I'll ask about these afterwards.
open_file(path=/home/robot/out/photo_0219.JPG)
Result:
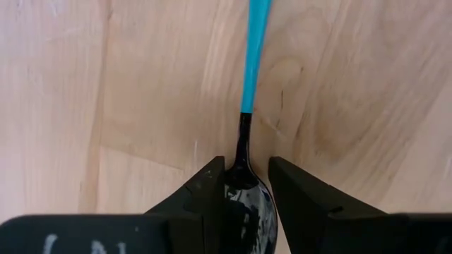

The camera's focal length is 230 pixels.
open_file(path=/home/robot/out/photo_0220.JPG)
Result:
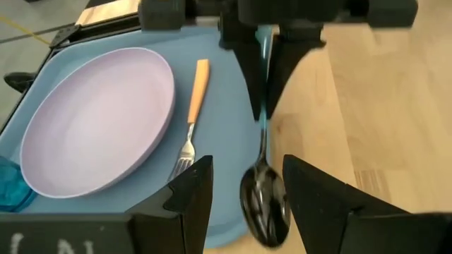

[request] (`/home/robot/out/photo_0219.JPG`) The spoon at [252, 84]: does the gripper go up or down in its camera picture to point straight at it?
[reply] Up.
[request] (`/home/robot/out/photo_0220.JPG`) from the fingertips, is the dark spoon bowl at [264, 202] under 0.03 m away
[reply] No.
